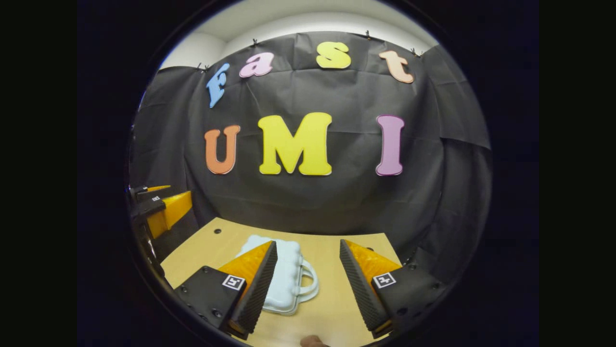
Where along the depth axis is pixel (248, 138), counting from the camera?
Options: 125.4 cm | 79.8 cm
79.8 cm
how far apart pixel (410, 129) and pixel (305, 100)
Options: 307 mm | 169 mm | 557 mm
557 mm
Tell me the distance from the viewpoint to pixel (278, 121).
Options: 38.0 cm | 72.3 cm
72.3 cm
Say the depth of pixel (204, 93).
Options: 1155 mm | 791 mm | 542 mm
791 mm
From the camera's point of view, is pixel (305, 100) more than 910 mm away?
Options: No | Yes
No
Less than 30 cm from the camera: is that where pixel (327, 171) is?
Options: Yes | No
No
